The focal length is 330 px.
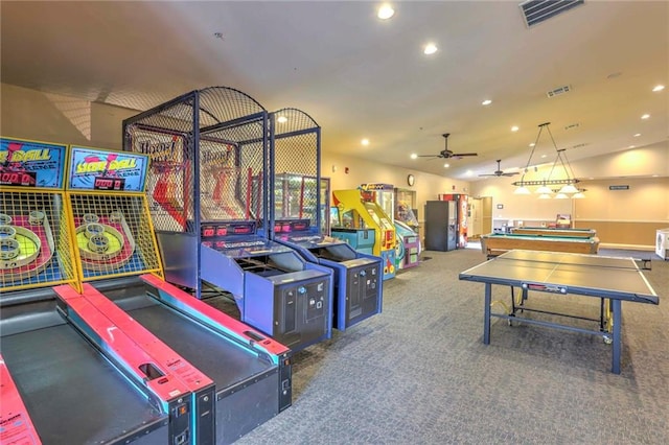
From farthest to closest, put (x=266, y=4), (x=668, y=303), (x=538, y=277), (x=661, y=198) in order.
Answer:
(x=661, y=198) > (x=668, y=303) > (x=538, y=277) > (x=266, y=4)

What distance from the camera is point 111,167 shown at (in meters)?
2.86

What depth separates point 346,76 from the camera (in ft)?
13.1

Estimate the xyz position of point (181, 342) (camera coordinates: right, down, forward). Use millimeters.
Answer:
(-1090, 852, 2330)

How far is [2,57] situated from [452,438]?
474cm

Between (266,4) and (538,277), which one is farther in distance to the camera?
(538,277)

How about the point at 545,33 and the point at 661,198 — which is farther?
the point at 661,198

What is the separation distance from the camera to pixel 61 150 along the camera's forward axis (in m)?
2.61

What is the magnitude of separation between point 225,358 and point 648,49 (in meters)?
6.11

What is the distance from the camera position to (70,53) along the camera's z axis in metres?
2.96

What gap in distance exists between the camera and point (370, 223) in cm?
633

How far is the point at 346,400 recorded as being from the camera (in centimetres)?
236

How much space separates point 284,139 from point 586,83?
4.81m

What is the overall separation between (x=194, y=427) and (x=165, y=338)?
0.90 m

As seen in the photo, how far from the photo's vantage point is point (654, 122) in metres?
8.28

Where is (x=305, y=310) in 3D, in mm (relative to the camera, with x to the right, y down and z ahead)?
(-230, 706, 2617)

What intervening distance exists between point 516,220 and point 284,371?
14.6 metres

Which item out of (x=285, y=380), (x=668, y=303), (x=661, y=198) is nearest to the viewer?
(x=285, y=380)

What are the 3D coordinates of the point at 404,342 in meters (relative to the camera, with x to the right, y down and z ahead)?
(0.73, 1.25, 3.41)

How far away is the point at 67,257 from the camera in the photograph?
8.70 ft

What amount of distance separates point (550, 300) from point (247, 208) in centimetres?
474

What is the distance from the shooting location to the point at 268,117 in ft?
10.8
